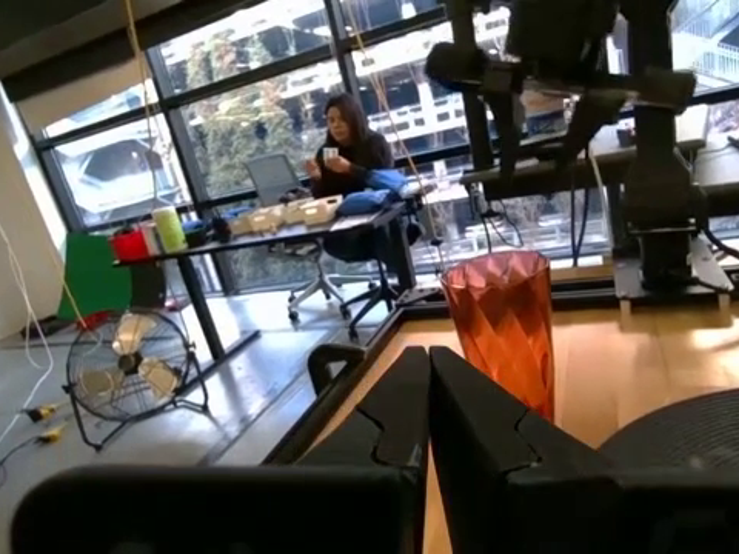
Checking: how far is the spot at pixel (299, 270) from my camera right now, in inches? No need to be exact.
approx. 152 in
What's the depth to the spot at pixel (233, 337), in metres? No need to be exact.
approx. 3.38 m
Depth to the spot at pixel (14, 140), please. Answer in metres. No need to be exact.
approx. 4.46 m
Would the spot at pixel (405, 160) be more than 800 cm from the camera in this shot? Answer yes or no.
no
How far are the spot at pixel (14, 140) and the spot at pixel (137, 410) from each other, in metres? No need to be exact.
approx. 3.26 m
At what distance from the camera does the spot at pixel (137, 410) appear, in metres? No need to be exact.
approx. 2.64 m
